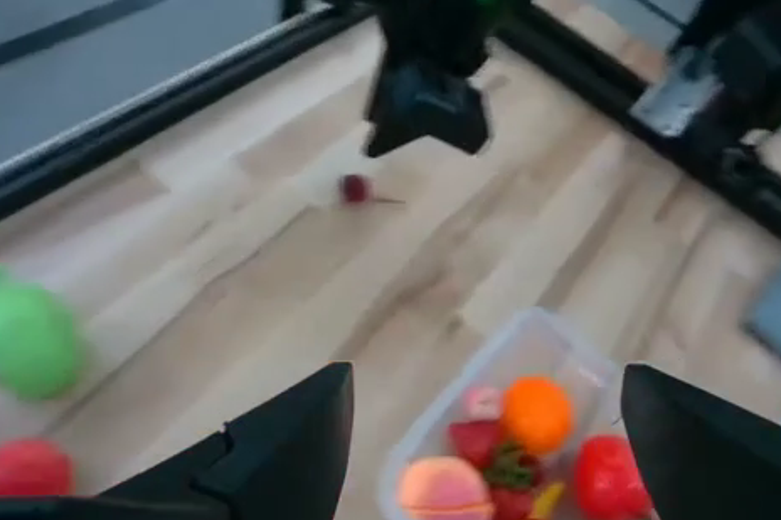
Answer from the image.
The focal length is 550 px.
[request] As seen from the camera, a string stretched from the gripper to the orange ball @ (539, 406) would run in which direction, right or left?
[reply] right
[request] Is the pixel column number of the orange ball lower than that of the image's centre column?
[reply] no
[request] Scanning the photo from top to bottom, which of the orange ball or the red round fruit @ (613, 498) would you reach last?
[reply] the red round fruit
